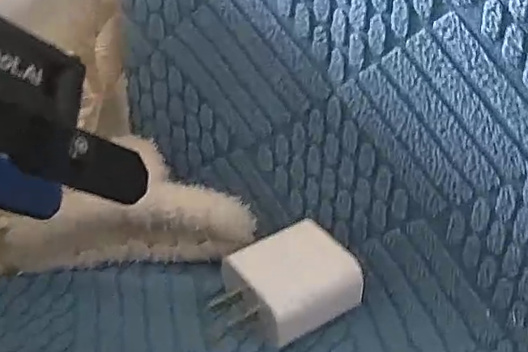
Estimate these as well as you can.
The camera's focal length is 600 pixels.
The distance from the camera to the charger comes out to 23.1 centimetres.
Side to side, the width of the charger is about 4.8 centimetres.
